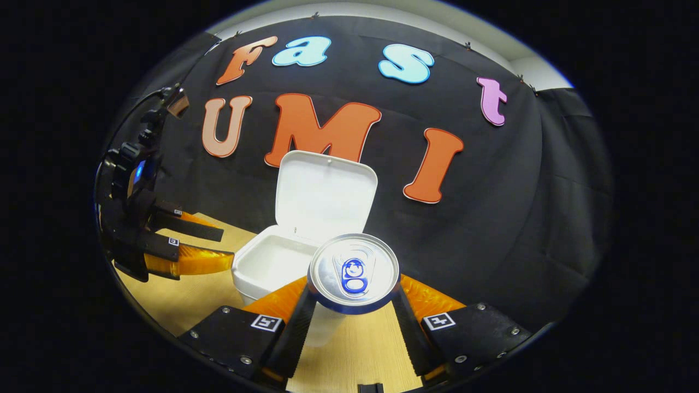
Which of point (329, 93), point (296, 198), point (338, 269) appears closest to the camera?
point (338, 269)

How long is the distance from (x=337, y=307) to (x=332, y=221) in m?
0.247

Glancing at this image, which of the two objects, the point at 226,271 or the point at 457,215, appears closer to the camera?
the point at 226,271

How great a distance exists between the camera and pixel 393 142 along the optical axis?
0.491 metres

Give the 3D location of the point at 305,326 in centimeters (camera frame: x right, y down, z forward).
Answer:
(-2.8, 8.8, 7.8)

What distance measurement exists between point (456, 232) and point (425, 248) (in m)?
0.147

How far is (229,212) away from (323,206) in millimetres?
594

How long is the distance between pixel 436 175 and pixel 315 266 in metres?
0.532

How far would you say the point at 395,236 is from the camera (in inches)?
24.82

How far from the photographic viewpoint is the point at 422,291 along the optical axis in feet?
0.321

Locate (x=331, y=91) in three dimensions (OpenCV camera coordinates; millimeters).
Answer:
(-59, -379, 431)

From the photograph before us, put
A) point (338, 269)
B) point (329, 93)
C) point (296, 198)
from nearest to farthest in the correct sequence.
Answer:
point (338, 269)
point (296, 198)
point (329, 93)

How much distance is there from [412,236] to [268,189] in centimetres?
57.0

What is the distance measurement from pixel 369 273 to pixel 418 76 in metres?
0.614

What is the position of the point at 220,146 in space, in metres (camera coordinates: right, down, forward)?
(-0.518, -0.248, 0.516)

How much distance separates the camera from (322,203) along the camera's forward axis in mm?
323

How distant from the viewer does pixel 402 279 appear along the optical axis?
12.1 centimetres

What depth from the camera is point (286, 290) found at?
10.5 cm

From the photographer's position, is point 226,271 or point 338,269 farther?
point 226,271

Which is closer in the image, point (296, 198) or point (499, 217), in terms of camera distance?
point (296, 198)

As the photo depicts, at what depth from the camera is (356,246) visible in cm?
11.4

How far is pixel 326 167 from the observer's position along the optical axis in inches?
11.65

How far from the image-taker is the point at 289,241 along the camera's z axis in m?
0.346
